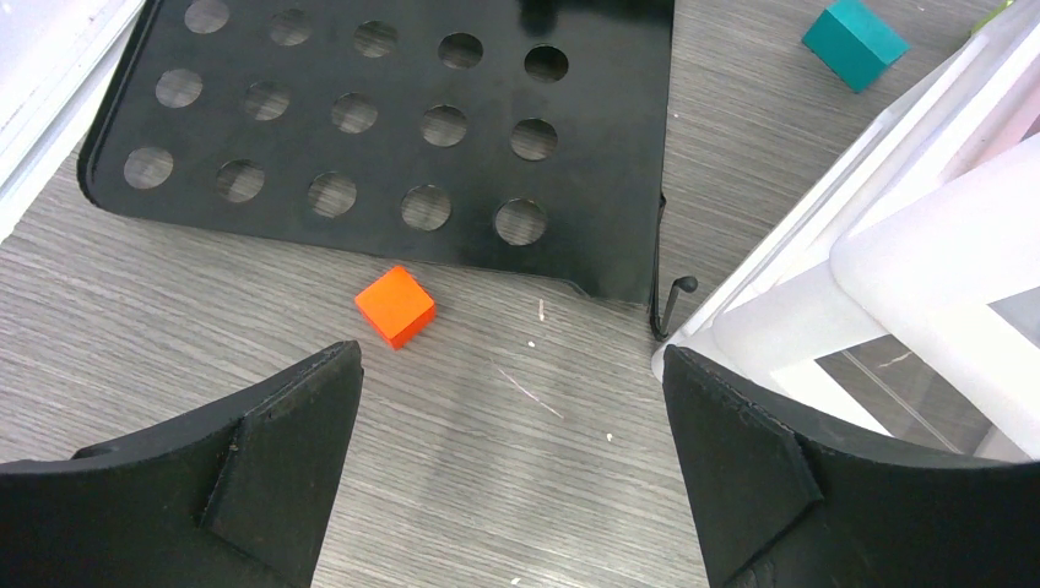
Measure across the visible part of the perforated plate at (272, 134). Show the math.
Physical span ≈ 28.4 cm
Opposite edges: (103, 105), (663, 152)
Span in pixels = √((663 − 103)² + (152 − 105)²) = 562 px
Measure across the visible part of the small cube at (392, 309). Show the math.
Physical span ≈ 2.6 cm
Opposite edges: (373, 327), (420, 285)
Span in pixels = √((420 − 373)² + (327 − 285)²) = 63 px
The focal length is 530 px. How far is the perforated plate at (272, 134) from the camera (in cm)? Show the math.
Distance = focal length × physical span / span in pixels = 530 × 28.4 / 562 = 26.8 cm
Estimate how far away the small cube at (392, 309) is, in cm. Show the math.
Distance = focal length × physical span / span in pixels = 530 × 2.6 / 63 = 21.9 cm
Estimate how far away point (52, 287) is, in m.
0.233
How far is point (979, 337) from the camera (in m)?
0.114
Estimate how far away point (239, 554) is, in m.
0.086
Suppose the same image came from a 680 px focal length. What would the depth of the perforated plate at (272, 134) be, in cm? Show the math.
Distance = focal length × physical span / span in pixels = 680 × 28.4 / 562 = 34.4 cm
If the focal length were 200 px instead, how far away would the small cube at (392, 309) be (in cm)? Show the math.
Distance = focal length × physical span / span in pixels = 200 × 2.6 / 63 = 8.3 cm
